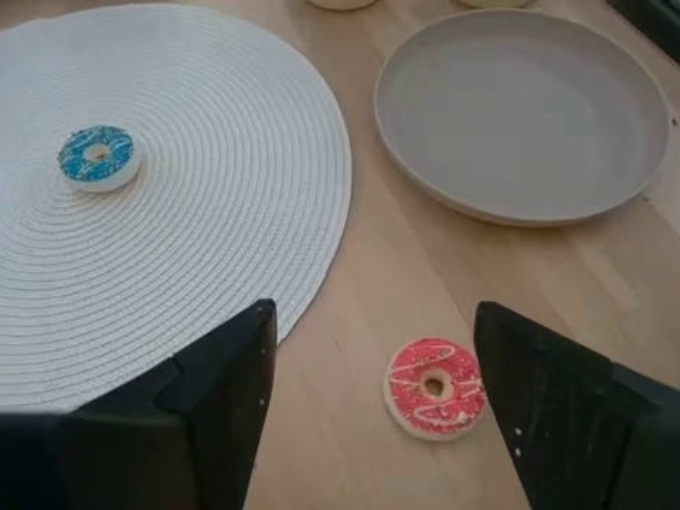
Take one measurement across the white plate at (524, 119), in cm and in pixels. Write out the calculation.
Real size ≈ 18.2 cm
Opposite edges: (379, 83), (664, 154)
Size in the image = √((664 − 379)² + (154 − 83)²) = 294 px
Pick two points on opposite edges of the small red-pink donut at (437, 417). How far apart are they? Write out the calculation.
Real size ≈ 4.7 cm
Opposite edges: (435, 339), (435, 439)
Size in the image = 439 − 339 = 100 px
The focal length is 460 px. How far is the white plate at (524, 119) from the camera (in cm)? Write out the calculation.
Depth = focal length × real size ÷ size in the image = 460 × 18.2 ÷ 294 = 28.5 cm
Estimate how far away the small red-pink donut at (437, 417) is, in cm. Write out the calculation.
Depth = focal length × real size ÷ size in the image = 460 × 4.7 ÷ 100 = 21.6 cm
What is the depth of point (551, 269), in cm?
26.0
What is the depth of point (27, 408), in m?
0.23
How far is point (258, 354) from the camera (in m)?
0.09
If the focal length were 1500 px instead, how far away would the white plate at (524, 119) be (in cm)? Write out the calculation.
Depth = focal length × real size ÷ size in the image = 1500 × 18.2 ÷ 294 = 92.9 cm
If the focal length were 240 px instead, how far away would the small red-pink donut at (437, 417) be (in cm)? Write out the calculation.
Depth = focal length × real size ÷ size in the image = 240 × 4.7 ÷ 100 = 11.3 cm
